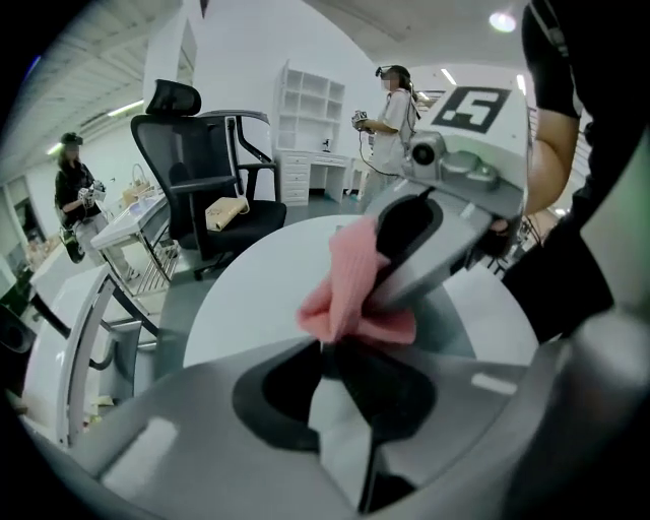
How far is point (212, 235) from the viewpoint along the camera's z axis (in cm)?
57.6

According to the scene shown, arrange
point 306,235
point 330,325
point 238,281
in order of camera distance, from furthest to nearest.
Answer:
point 306,235
point 238,281
point 330,325

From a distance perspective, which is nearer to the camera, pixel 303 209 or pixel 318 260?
pixel 318 260

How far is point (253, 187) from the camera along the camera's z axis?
91.7cm

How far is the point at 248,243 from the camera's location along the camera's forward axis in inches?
24.10

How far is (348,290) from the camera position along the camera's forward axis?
0.09m

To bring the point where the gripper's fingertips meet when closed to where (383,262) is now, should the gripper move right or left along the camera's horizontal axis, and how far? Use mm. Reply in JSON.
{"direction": "right", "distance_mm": 34}

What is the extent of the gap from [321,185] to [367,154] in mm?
1096

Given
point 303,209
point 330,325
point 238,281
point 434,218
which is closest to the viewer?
point 330,325

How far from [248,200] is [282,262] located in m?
1.00

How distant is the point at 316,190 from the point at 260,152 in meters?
1.80

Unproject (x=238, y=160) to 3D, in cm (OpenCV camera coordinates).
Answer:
(-68.4, -74.3, 91.9)

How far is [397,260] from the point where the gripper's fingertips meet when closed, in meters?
0.07

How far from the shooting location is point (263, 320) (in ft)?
0.43

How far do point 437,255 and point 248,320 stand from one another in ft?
0.55

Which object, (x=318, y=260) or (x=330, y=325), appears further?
(x=318, y=260)

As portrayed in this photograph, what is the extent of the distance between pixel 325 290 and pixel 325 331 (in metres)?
0.03

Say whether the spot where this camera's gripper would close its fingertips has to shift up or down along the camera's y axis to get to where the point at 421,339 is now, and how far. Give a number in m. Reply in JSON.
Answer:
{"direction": "down", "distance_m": 0.021}

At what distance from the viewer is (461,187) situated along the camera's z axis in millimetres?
100

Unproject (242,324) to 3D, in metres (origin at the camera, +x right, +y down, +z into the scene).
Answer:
(-0.081, 0.059, 0.124)

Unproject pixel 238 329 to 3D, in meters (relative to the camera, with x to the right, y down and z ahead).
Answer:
(-0.083, 0.062, 0.119)

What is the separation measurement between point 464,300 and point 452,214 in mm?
159

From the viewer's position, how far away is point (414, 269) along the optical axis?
0.10 meters

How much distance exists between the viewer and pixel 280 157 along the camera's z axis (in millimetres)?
1686

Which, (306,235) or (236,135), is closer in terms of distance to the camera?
(306,235)

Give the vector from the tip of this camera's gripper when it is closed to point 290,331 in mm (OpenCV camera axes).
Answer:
(-43, 10, 16)

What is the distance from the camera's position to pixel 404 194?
0.13m
